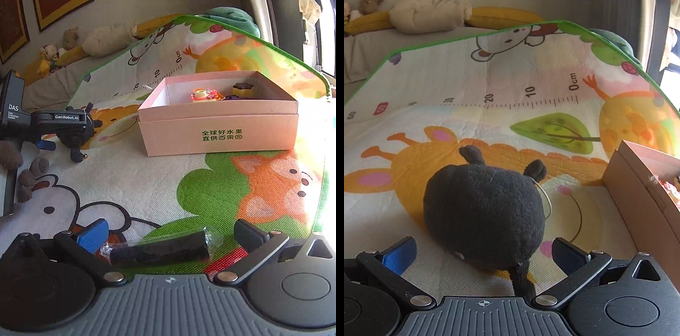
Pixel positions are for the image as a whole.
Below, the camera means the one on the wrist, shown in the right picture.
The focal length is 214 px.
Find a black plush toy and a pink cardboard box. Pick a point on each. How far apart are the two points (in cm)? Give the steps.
Black plush toy: pixel (482, 216), depth ≈ 12.5 cm
Pink cardboard box: pixel (653, 216), depth ≈ 16.2 cm
Gap in the image plane ≈ 17.2 cm
Depth gap = 16.2 - 12.5 = 3.7 cm
Straight-line distance = √(gap in the image plane² + depth gap²) = √(17.2² + 3.7²) = 17.6 cm
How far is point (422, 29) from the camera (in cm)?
75.3
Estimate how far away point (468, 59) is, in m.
0.52
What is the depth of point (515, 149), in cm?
29.9
